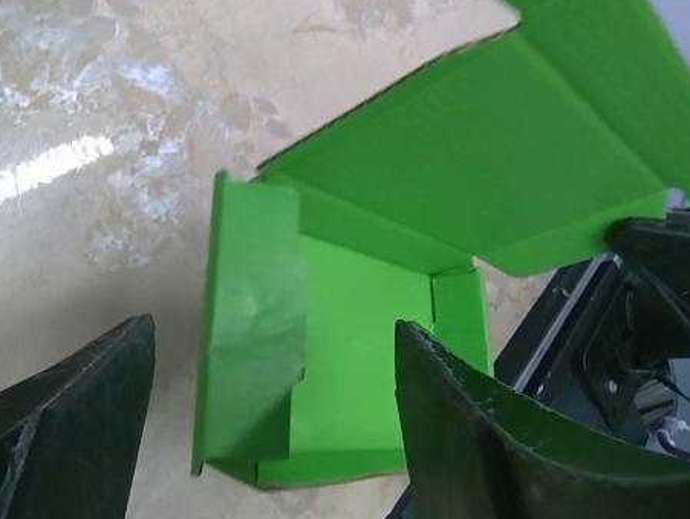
Pick the nearer of point (655, 326) and point (253, 257). -> Point (253, 257).
Estimate the distance between the camera and point (57, 368). Use centimetres. -> 10.3 cm.
Please tell me the depth of point (482, 317) as seen from the camera. Use centimetres. -> 26.6 cm.
Which of point (458, 280) and point (71, 63) is at the front, depth-wise? -> Point (71, 63).
Report the depth value at point (126, 288). Use centimetres. -> 23.0 cm.
Report the point-to-point distance between point (57, 368) and point (482, 317). Use centimetres. -> 19.7 cm.
